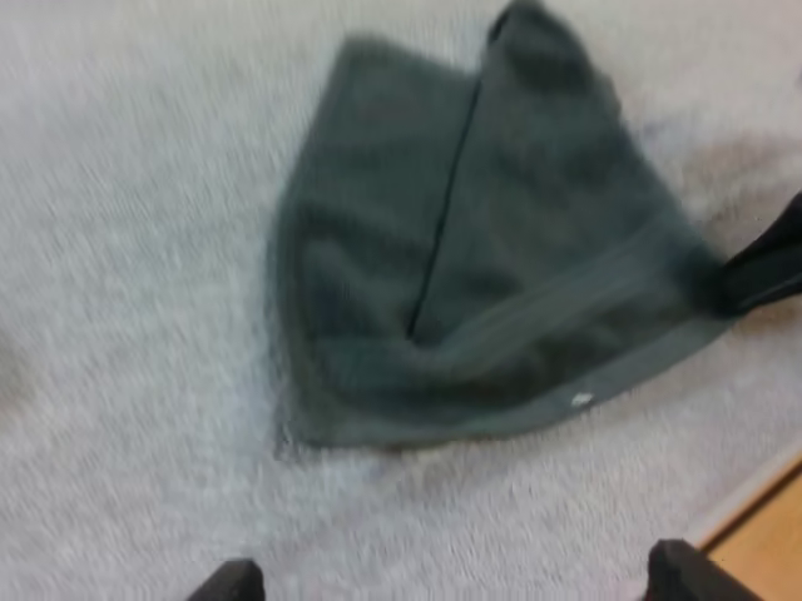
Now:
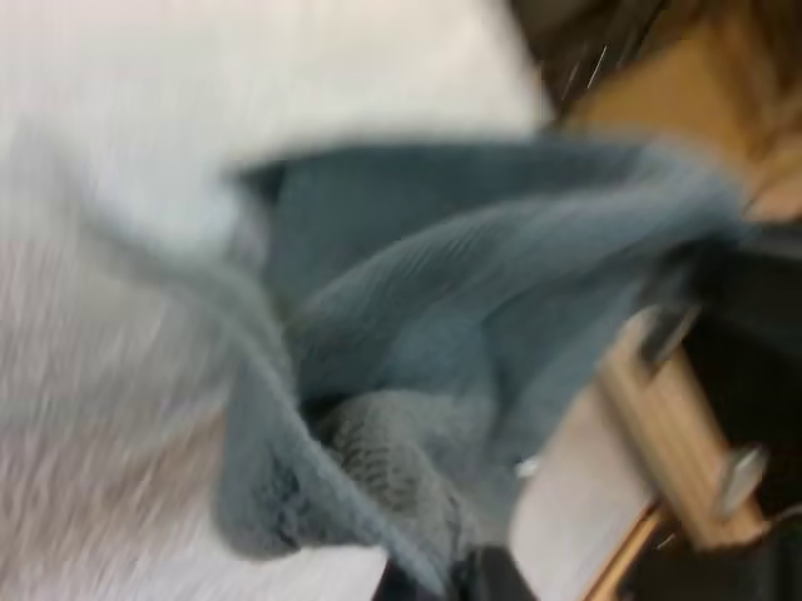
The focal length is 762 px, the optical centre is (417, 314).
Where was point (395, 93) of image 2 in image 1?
out of view
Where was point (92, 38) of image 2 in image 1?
out of view
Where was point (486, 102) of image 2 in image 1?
out of view
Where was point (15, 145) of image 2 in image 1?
out of view
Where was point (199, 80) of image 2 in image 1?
out of view
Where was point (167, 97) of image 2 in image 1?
out of view
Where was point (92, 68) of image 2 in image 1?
out of view
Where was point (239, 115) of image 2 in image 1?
out of view
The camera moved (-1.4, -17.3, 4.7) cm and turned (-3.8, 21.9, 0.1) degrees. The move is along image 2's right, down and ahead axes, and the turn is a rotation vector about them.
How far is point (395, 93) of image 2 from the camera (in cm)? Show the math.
Same point in image 1: out of view, so can't triangulate
Estimated depth ≈ 46.8 cm
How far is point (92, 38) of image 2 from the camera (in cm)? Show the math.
Same point in image 1: out of view, so can't triangulate
Estimated depth ≈ 35.2 cm
